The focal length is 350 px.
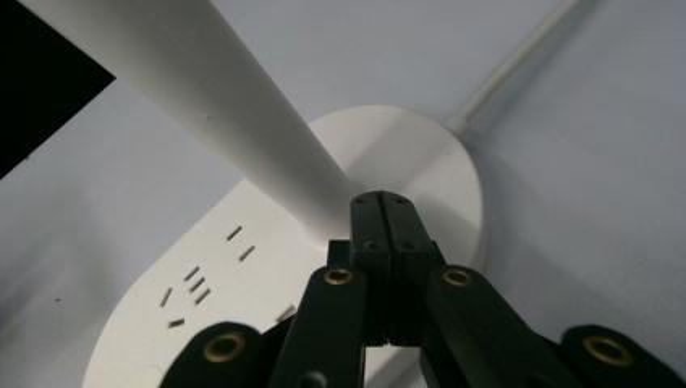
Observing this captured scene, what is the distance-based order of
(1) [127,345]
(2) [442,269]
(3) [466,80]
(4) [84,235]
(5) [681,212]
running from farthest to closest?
(4) [84,235]
(3) [466,80]
(1) [127,345]
(5) [681,212]
(2) [442,269]

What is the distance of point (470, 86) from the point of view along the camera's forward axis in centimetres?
17.2

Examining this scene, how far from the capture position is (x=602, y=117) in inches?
5.46

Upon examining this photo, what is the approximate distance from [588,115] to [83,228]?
308 mm

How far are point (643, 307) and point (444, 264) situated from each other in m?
0.078

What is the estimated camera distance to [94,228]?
242 mm

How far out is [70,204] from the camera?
10.62 inches

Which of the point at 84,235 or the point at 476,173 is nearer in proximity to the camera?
the point at 476,173

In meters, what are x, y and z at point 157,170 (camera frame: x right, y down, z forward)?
(-0.128, -0.016, 0.243)

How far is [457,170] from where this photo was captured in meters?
0.120

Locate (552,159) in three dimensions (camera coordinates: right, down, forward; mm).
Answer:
(84, -14, 139)

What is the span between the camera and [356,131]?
146mm

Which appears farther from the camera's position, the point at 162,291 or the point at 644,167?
the point at 162,291

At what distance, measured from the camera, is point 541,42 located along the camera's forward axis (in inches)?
6.41

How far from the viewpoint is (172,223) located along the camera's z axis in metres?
0.212

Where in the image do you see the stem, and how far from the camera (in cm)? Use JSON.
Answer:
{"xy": [245, 131], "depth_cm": 7.6}

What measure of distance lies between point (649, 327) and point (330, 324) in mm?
107
